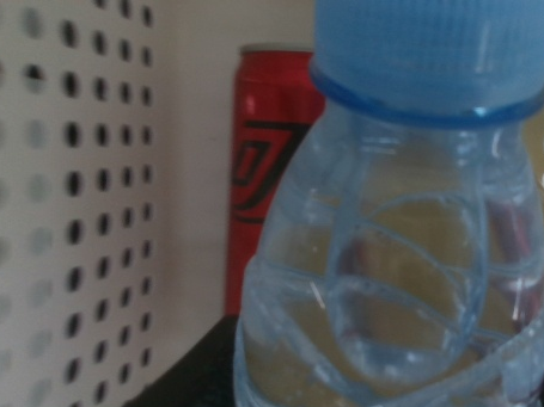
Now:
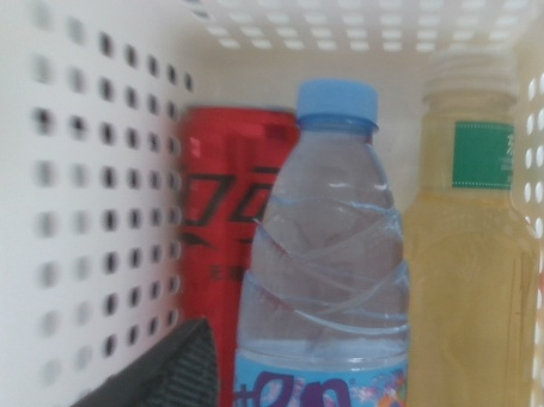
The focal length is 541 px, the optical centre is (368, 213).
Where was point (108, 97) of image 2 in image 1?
[35, 32]
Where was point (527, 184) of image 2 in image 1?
out of view
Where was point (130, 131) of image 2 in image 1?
[70, 76]
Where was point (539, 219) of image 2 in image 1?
out of view
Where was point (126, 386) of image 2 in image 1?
on the gripper
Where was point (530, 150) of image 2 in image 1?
out of view
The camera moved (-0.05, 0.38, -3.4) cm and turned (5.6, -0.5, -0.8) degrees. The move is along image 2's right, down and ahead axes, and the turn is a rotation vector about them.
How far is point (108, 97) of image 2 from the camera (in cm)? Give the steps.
Same point in image 1: (35, 32)
Lens distortion: small
Corrected for the turn = (35, 32) rotated by (-5.6, 0.5, 0.8) degrees = (53, 85)
Parallax in x = 53 - 108 = -55 px
Pixels from centre = 53 - 368 = -315 px
Depth = (focal length * move right - pixels from centre * move ahead) / parallax = (541 * (-0.05) - (-315) * (-3.4)) / (-55) = (-27.05 - 1071) / (-55) = -1098.05 / (-55) = 20.0 cm
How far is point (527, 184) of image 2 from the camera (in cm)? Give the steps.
Same point in image 1: out of view, so can't triangulate
Depth ≈ 24.4 cm
